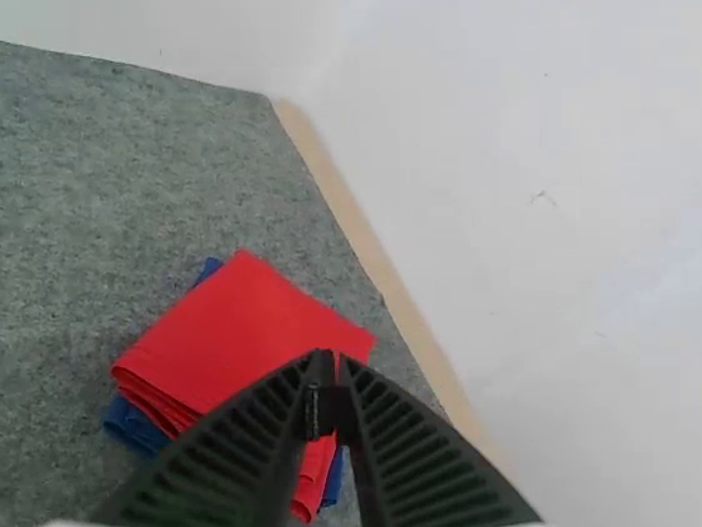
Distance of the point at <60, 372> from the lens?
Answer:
Around 14.0 inches.
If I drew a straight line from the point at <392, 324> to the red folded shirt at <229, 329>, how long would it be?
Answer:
Around 8.4 inches.
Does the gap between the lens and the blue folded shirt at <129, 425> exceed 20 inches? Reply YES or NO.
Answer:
NO.
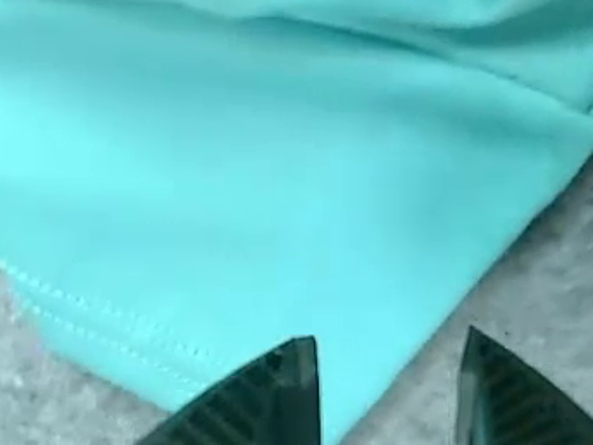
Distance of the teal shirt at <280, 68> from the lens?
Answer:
Around 5.7 inches.
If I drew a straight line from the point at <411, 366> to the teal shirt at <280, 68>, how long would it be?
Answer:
Around 2.7 inches.
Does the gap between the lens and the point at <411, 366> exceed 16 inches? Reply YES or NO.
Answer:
NO.
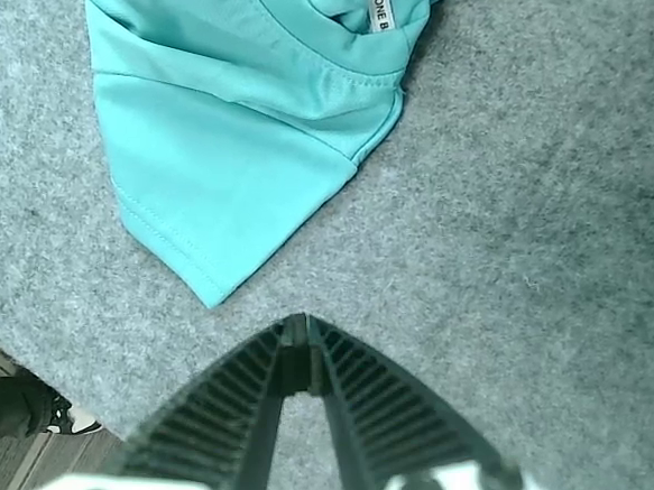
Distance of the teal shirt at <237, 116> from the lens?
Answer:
Around 9.6 inches.
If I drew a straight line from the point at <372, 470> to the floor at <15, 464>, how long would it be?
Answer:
Around 57.2 inches.
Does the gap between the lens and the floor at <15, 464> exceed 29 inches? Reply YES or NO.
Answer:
YES.
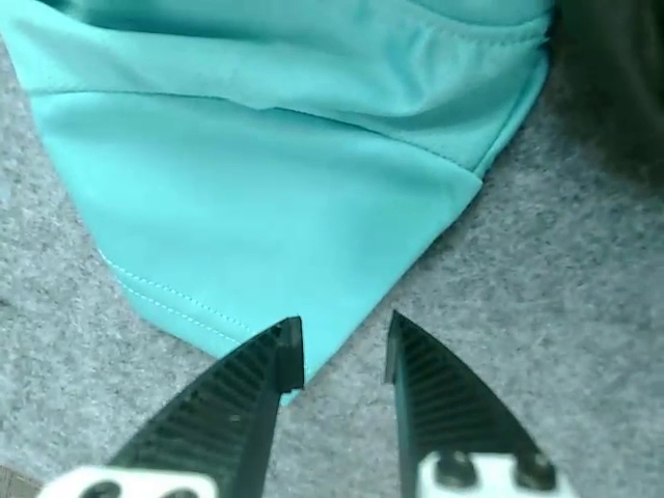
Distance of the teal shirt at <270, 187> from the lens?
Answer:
Around 5.8 inches.
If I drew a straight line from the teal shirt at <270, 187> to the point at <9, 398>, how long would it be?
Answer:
Around 5.8 inches.
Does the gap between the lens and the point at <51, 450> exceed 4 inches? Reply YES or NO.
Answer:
YES.
